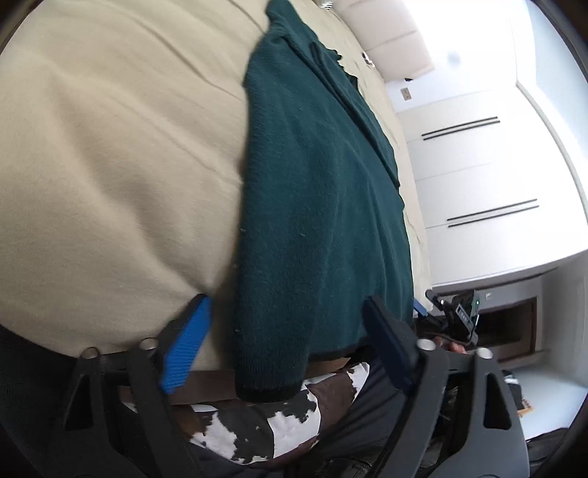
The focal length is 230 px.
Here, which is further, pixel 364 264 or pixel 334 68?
pixel 334 68

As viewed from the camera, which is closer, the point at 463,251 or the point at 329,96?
the point at 329,96

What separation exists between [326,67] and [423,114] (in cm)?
249.4

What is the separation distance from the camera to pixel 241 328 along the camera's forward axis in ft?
0.321

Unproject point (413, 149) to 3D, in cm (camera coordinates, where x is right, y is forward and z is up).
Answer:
(131.4, 198.2, 93.8)

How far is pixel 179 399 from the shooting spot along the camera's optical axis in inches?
3.26

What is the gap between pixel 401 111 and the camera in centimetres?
209.6

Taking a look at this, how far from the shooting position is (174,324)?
0.250 ft

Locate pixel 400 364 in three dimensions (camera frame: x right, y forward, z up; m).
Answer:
(0.039, 0.063, -0.043)

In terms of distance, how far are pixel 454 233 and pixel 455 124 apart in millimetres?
1201

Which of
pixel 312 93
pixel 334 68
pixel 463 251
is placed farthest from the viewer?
pixel 463 251

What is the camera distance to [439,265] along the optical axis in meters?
1.645

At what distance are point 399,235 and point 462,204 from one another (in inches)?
71.90

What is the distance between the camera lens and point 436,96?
1.770 m

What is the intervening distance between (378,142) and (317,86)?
0.221 metres

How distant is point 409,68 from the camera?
4.673 ft

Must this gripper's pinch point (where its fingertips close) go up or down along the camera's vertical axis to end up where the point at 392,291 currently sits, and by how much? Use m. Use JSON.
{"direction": "down", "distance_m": 0.039}

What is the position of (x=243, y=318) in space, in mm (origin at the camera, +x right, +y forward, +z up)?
(-20, 99, -36)

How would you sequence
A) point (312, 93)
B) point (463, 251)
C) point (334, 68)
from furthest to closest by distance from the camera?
point (463, 251)
point (334, 68)
point (312, 93)

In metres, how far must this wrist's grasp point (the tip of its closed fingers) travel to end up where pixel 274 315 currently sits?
0.024

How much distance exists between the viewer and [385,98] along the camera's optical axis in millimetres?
1151

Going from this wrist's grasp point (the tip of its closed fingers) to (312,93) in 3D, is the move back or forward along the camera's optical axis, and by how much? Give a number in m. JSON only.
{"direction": "forward", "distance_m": 0.071}

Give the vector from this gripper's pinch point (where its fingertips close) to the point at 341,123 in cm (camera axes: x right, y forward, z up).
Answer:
(6.7, 12.3, 17.9)

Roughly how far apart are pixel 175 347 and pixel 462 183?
2329mm

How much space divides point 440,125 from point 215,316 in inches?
105.28

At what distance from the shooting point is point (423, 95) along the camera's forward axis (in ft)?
5.932

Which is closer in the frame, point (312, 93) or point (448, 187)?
point (312, 93)
